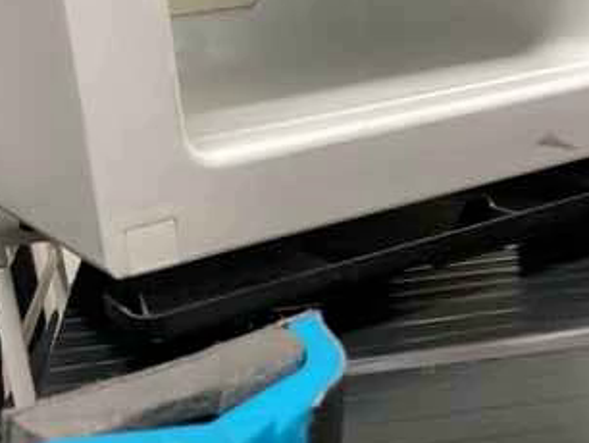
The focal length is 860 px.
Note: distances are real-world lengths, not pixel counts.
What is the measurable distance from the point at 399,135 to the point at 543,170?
0.325ft

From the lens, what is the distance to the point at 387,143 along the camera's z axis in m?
0.335

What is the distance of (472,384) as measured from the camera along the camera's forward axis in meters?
0.285

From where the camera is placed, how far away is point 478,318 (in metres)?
0.335

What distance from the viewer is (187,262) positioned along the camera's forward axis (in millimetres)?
319

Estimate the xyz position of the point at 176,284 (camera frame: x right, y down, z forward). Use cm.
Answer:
(-4.2, 2.2, 30.7)

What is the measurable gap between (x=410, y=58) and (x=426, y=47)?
0.015 meters

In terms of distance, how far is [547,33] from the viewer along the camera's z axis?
531mm

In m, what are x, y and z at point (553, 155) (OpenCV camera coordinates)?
(0.112, -0.029, 0.395)

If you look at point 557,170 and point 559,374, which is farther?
point 557,170

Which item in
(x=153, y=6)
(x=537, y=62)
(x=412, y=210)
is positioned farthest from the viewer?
(x=537, y=62)

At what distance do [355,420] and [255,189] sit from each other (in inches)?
3.47

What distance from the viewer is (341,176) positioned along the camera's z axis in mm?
325

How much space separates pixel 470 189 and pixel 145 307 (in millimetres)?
155

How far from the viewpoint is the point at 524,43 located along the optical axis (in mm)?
547

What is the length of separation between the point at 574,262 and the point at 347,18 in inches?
13.45

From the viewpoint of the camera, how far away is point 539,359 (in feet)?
0.977

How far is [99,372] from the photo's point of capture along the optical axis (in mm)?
318

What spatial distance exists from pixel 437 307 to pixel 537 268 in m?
0.058

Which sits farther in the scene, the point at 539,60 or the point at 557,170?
the point at 539,60

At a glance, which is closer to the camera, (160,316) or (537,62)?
(160,316)

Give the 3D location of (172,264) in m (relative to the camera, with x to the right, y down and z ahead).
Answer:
(-0.042, 0.015, 0.298)

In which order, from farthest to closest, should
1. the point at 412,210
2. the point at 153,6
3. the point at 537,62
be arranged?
the point at 537,62
the point at 412,210
the point at 153,6
